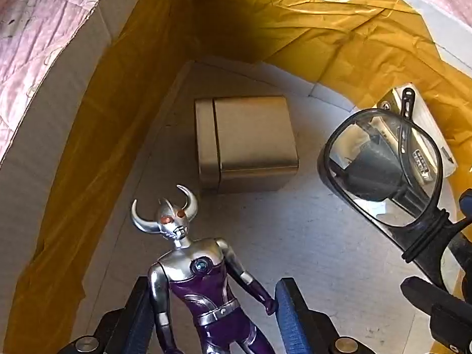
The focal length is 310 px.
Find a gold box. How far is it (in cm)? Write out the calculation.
Location: (246, 142)
Opposite edges: (197, 146), (294, 141)
Size in the image = sqrt((294 - 197)**2 + (146 - 141)**2) = 97 px
Real size ~ 5.1 cm
Distance = focal length * real size / size in the image = 310 * 5.1 / 97 = 16.3 cm
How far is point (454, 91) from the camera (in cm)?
13.8
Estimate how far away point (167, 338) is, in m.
0.108
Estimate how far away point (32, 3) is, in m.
0.234
